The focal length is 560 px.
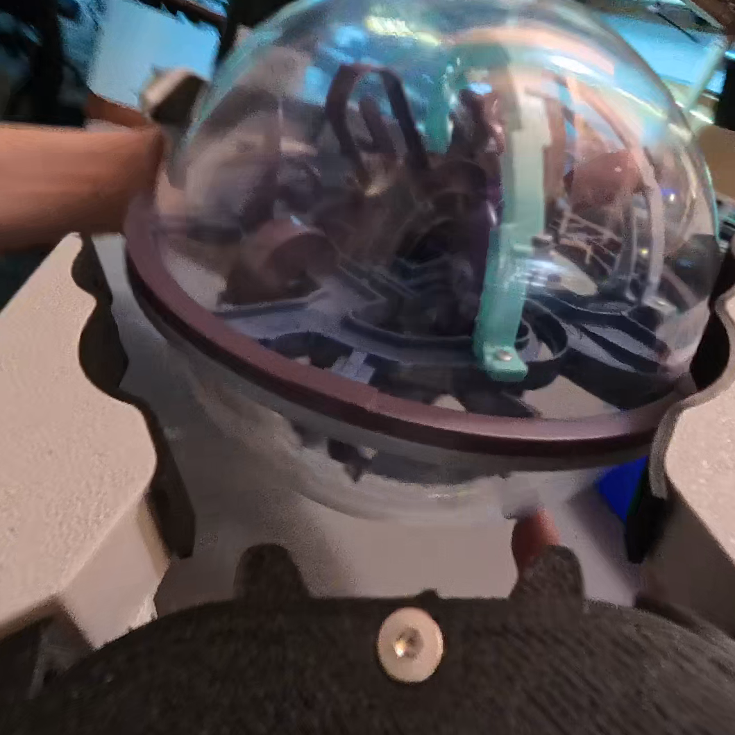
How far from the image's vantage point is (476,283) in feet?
0.38

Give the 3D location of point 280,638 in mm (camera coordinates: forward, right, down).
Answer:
(57, -7, 23)

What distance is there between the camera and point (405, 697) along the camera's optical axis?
2.09 inches

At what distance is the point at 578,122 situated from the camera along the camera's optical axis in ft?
0.37

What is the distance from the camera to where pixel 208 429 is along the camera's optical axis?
0.30 meters

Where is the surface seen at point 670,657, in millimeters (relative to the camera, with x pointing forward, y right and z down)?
(53, 27, 24)

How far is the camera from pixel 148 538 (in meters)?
0.07

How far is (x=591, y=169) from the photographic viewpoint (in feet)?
0.37

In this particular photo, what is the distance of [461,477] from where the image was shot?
11.5cm

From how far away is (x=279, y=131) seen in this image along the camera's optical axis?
119 mm

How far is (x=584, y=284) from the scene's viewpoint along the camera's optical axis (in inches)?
4.47

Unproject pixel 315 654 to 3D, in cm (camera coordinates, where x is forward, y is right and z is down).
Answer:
(5.6, -0.4, 2.4)
